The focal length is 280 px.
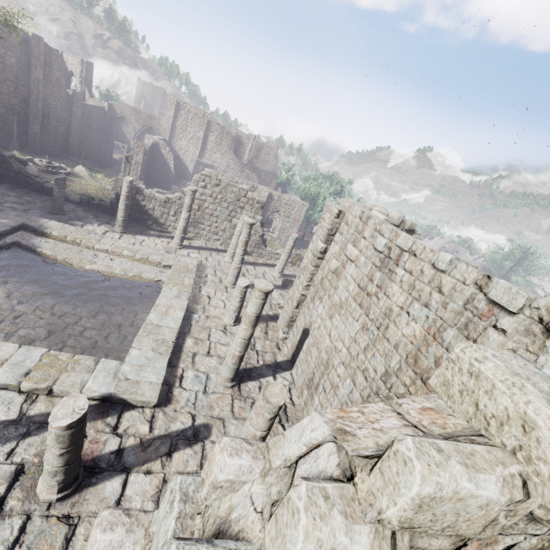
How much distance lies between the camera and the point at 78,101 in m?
36.6

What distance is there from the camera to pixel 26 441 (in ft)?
19.7

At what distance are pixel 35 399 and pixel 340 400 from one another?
791 centimetres

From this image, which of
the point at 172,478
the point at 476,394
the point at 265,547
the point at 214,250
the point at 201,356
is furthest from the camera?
the point at 214,250

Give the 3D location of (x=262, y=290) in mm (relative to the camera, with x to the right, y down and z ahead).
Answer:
(-364, 439, 8023)

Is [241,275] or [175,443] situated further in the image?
[241,275]

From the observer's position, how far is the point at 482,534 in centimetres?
117

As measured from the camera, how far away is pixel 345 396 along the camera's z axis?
777cm

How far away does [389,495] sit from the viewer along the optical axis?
1.09 metres

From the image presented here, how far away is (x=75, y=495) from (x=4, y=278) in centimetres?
889

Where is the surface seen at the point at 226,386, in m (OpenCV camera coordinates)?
(-1.64, 3.77, 9.31)

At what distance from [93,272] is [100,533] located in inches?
526

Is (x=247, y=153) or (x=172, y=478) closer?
(x=172, y=478)

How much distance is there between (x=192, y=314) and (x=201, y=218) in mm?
9736

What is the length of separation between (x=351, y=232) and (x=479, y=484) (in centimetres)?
925

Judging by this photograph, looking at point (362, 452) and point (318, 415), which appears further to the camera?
point (318, 415)

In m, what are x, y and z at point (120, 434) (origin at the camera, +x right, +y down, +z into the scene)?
(-3.83, 3.96, 6.83)

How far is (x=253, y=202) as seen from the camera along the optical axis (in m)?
19.8

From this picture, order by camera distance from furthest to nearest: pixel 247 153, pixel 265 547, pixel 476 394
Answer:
pixel 247 153, pixel 476 394, pixel 265 547

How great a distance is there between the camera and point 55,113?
35.2 meters

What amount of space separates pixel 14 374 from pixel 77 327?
2883 mm

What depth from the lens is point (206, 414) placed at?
8.20 metres

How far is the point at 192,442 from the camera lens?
730cm
